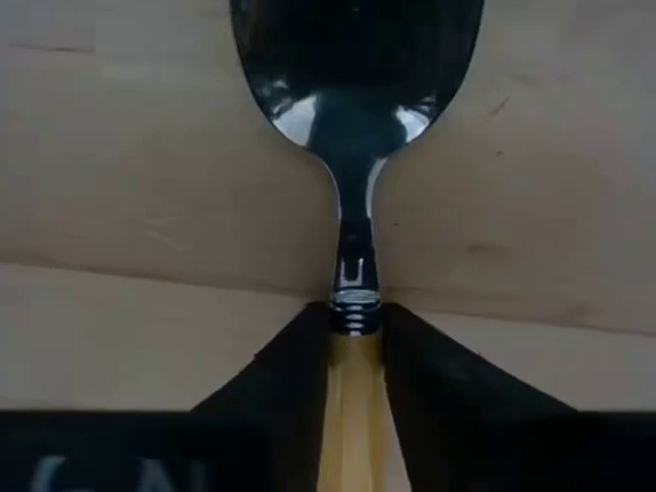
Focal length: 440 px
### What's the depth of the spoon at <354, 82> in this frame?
3.2 in

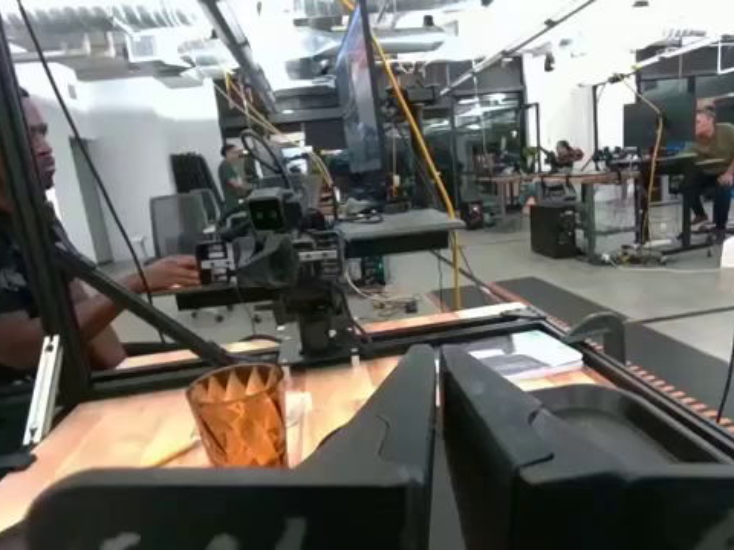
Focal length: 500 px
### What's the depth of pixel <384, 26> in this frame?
192.7 in

